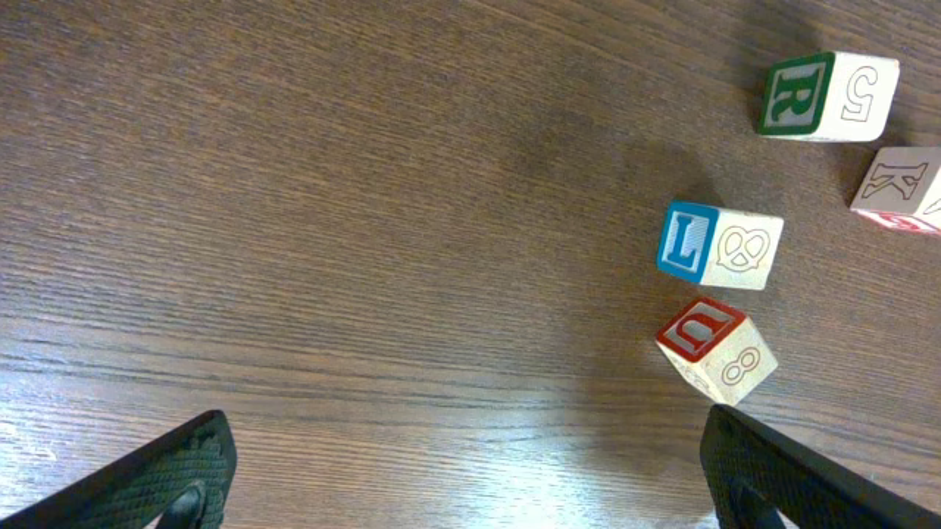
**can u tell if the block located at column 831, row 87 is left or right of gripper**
right

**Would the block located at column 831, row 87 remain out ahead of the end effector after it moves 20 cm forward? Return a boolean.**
False

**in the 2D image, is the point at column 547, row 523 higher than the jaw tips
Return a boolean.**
False

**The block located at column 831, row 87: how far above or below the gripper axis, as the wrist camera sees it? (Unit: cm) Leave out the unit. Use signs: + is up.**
5.5

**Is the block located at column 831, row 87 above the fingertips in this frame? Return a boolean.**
True

